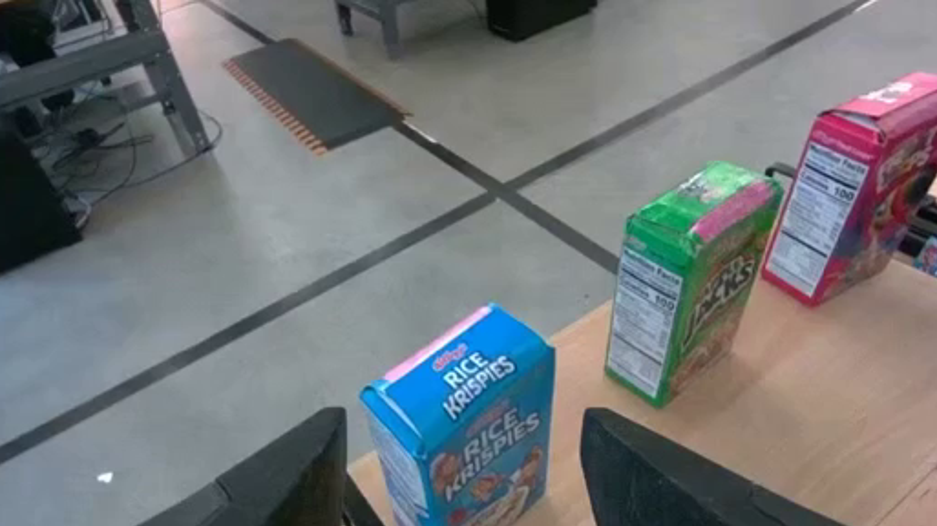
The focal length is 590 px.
**How far away along the pointing direction is the blue cereal box located at 461,404 from the gripper fingertips (m)?**
0.104

